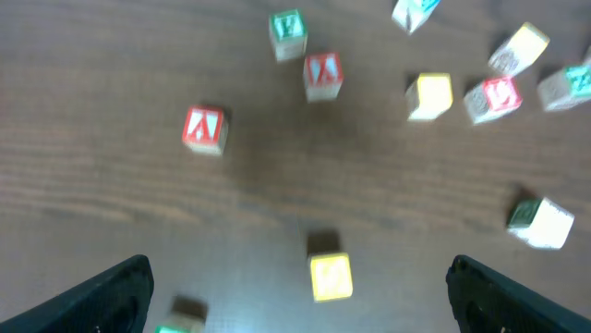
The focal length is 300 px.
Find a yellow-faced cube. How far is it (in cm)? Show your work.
Location: (329, 265)
Opposite edges: (328, 255), (334, 299)
Span in pixels = √((334 - 328)² + (299 - 255)²) = 44 px
True span ≈ 3.3 cm
Distance from the camera = focal length · true span / span in pixels = 300 · 3.3 / 44 = 22.5 cm
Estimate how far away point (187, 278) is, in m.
0.26
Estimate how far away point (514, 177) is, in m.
0.29
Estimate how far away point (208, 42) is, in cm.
30.8
